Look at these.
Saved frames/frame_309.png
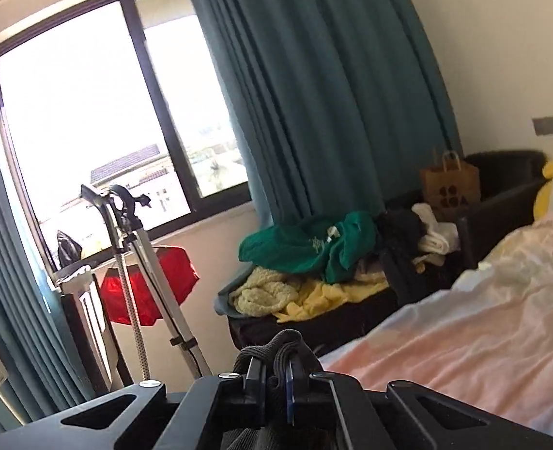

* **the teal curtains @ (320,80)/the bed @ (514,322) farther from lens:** teal curtains
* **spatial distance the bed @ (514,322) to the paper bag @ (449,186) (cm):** 132
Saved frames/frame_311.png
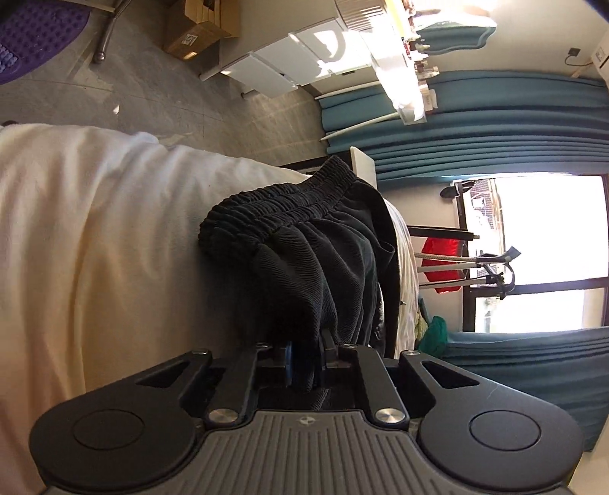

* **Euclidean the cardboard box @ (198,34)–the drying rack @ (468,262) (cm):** 168
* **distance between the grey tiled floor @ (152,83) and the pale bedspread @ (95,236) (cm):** 102
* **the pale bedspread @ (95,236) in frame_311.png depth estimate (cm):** 13
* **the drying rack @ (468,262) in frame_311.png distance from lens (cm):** 140
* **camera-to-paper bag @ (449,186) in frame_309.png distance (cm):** 167
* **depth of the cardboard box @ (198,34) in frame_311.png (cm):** 73
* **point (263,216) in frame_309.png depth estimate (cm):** 174
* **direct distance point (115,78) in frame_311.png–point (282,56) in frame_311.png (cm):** 62
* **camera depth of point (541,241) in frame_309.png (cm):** 72
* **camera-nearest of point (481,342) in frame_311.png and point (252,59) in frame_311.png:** point (252,59) in frame_311.png
